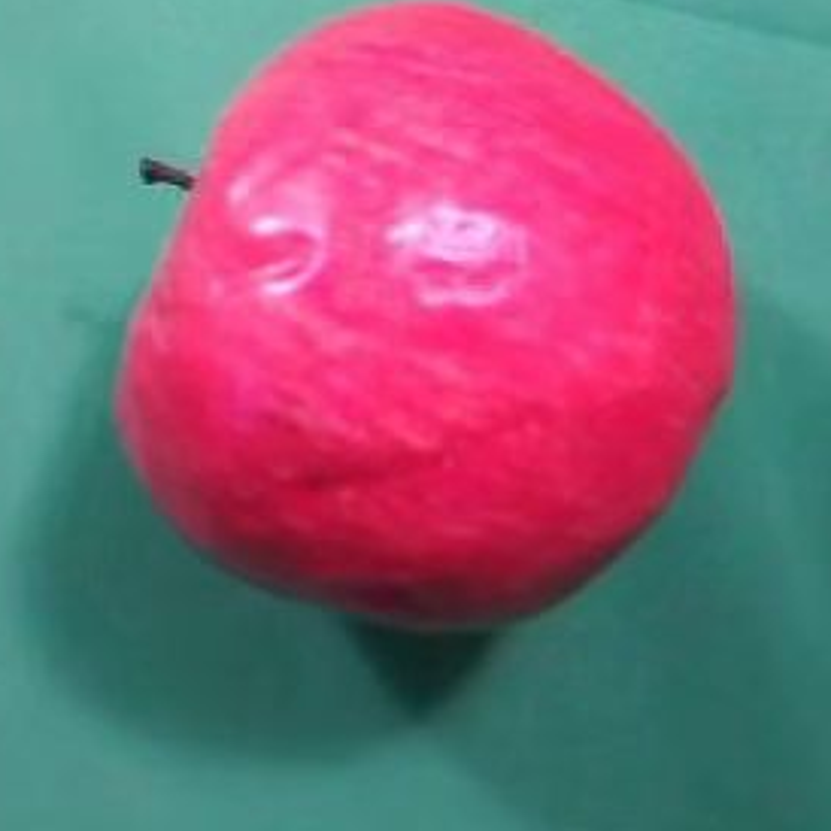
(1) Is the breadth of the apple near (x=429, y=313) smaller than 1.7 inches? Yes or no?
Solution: no
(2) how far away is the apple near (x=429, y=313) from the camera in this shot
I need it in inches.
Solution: Depth: 6.1 inches.
